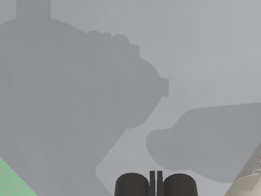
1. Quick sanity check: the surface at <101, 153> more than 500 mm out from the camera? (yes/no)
No
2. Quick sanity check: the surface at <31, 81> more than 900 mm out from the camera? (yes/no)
No
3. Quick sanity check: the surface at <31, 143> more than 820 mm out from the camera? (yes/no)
No
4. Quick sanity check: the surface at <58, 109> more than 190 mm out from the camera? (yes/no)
Yes
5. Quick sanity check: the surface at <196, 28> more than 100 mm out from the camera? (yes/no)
Yes
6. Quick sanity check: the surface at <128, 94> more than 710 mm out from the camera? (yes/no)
No
